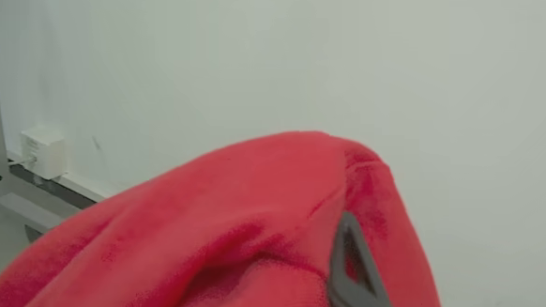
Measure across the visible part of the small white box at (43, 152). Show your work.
Physical size: about 11.4 cm
Edge pixels: (43, 125), (43, 177)
Size in pixels = 177 - 125 = 52 px
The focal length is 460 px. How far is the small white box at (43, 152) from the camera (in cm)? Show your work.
Depth = focal length * physical size / size in pixels = 460 * 11.4 / 52 = 100.8 cm
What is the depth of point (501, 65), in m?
0.578
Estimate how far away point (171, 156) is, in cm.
86.7
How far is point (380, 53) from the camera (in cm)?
63.8
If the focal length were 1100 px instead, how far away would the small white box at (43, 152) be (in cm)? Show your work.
Depth = focal length * physical size / size in pixels = 1100 * 11.4 / 52 = 241.2 cm
